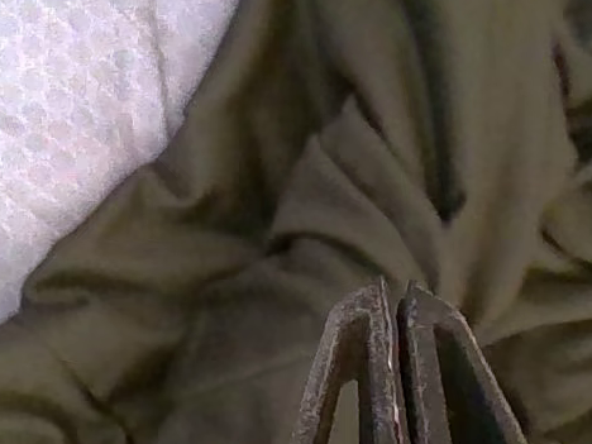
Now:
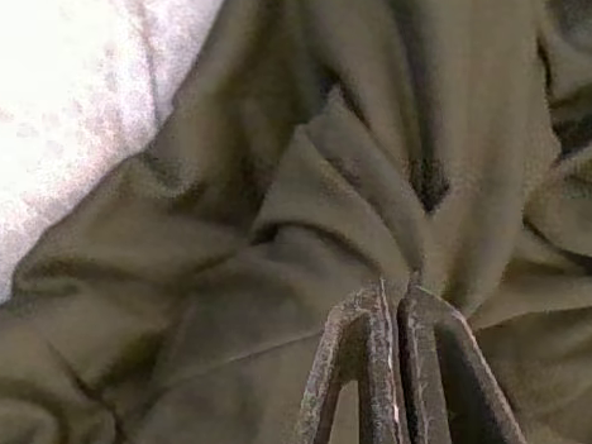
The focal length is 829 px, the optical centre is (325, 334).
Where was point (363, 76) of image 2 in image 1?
[378, 84]
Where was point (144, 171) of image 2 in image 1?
[155, 181]
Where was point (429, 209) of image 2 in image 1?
[445, 219]
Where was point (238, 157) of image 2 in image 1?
[250, 167]
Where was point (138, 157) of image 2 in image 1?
[149, 167]
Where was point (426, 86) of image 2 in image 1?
[443, 95]
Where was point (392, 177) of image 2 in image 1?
[407, 187]
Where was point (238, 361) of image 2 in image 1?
[251, 375]
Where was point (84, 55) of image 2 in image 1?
[93, 64]
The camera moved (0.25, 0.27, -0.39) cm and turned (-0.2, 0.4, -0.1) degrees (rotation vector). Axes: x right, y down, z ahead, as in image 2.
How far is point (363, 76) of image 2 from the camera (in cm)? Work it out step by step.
Match in image 1: (378, 84)
Lens distortion: small
Without the rotation = (378, 84) rotated by (0.2, -0.4, 0.1) degrees = (373, 81)
Disparity in x = 373 − 363 = 10 px
Pixels from centre = 373 − 325 = 48 px
Depth = (focal length × move right − pixels from centre × move ahead) ÷ disparity = (829 × 0.25 − 48 × (-0.39)) ÷ 10 = (207.25 − (-18.72)) ÷ 10 = 225.97 ÷ 10 = 22.6 cm
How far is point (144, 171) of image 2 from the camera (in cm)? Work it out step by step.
Match in image 1: (155, 181)
Lens distortion: small
Without the rotation = (155, 181) rotated by (0.2, -0.4, 0.1) degrees = (149, 177)
Disparity in y = 177 − 171 = 6 px, too small to triangulate
Depth by eye ≈ 24.4 cm
